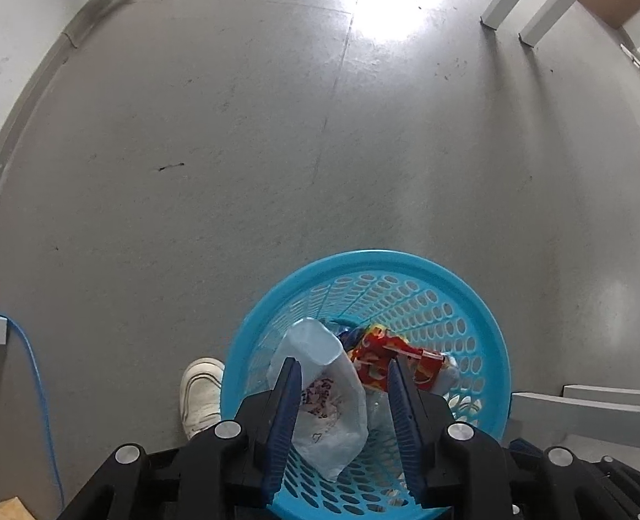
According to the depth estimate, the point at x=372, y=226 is 562 mm from the camera.
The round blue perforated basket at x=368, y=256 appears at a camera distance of 290 mm.
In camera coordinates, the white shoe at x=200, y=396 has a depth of 417 mm.
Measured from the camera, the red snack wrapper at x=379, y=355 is 380 mm away.
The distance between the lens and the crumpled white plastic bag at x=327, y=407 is 384 mm.
